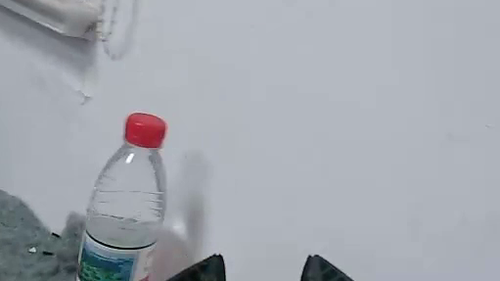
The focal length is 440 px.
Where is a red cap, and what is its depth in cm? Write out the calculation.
Pixel: (145, 129)
Edges: (124, 127), (165, 133)
Span in pixels = sqrt((165 - 124)**2 + (133 - 127)**2) = 41 px
Physical span ~ 2.9 cm
Depth = focal length * physical span / span in pixels = 440 * 2.9 / 41 = 31.1 cm
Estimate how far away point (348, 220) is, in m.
0.35
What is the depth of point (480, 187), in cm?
29.6
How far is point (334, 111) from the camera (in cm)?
34.2
